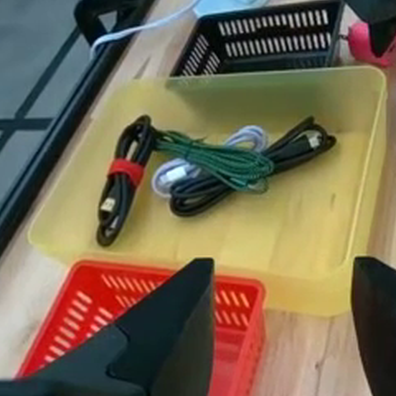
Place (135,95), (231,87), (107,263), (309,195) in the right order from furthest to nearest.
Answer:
1. (135,95)
2. (231,87)
3. (309,195)
4. (107,263)

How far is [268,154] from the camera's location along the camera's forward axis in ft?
1.435

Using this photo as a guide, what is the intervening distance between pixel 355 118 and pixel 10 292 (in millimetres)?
334

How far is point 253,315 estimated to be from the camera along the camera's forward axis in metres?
0.322

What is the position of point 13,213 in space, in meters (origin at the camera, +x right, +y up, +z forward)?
(-0.178, -0.015, 0.537)

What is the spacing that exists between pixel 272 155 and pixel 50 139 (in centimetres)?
26.8

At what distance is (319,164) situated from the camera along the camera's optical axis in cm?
43.9

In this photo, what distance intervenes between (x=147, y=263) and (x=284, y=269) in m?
0.101

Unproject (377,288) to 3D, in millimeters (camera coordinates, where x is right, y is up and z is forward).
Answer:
(31, -15, 89)

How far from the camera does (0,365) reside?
438 millimetres

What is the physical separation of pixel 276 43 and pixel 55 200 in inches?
10.45

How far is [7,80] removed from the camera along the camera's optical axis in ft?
8.242

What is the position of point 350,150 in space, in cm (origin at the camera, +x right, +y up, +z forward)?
(12.8, 3.9, 43.6)

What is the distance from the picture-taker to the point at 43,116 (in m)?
2.199

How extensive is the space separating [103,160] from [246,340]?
0.777ft

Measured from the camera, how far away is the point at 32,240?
423mm

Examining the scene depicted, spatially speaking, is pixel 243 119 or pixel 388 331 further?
pixel 243 119

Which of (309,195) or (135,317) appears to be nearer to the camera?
(135,317)

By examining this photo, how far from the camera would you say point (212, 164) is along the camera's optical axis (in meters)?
0.447

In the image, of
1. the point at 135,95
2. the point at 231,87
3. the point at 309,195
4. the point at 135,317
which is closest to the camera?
the point at 135,317

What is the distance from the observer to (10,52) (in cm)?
269.1

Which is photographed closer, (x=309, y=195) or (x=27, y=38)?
(x=309, y=195)

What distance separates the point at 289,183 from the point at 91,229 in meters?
0.175
